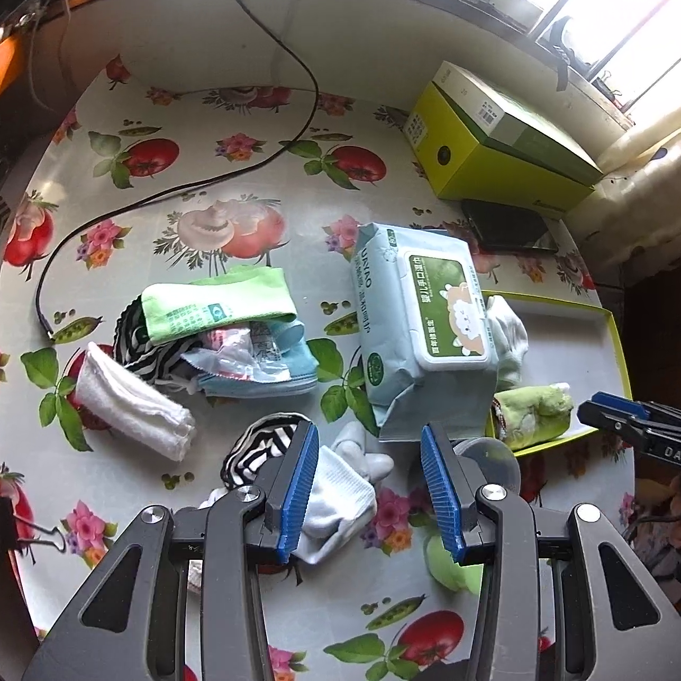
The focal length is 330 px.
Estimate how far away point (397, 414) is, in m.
0.220
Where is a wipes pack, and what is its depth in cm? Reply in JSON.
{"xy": [426, 340], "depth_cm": 21.1}
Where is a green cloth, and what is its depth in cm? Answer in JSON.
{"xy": [250, 292], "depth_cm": 22.1}
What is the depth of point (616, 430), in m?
0.181
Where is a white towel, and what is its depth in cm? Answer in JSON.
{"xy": [132, 407], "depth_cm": 17.0}
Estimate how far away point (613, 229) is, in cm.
44.9
